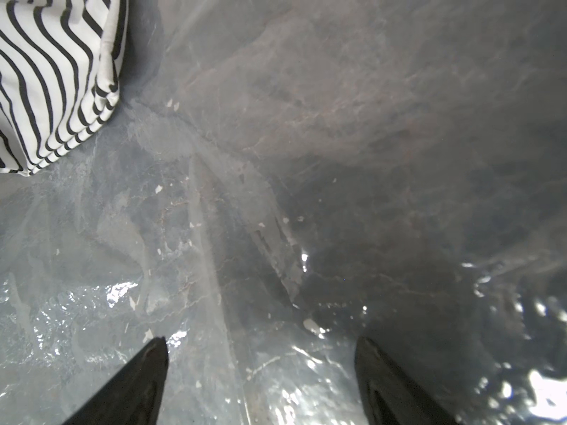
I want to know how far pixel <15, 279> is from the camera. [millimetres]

224 millimetres

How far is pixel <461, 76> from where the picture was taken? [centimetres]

9.3 centimetres

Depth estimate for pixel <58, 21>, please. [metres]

0.162 metres

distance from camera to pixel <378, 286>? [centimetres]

9.9 centimetres

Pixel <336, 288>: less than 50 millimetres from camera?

nope

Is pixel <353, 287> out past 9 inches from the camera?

nope

